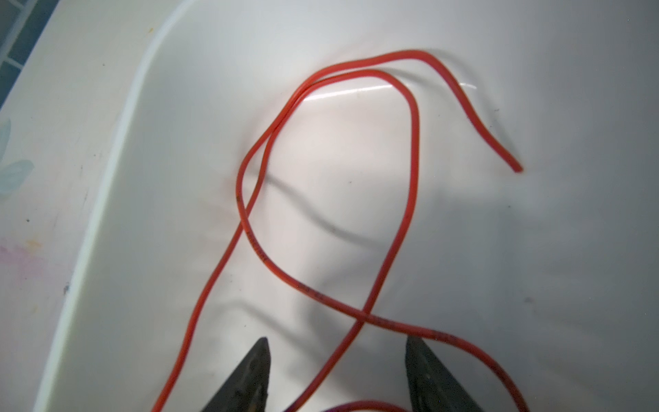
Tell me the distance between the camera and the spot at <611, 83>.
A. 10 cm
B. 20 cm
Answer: A.
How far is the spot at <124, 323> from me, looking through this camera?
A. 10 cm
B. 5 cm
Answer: A.
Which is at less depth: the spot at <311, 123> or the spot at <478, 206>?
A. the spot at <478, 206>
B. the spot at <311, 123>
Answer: A.
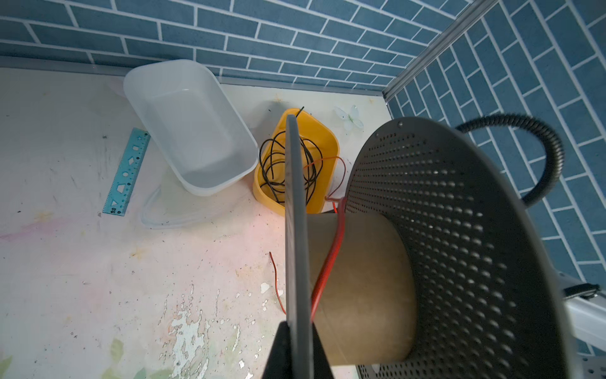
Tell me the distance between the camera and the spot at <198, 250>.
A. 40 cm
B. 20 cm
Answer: A.
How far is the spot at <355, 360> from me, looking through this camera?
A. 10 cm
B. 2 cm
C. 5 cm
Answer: A.
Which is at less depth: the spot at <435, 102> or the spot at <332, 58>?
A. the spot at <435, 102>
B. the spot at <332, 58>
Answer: B.
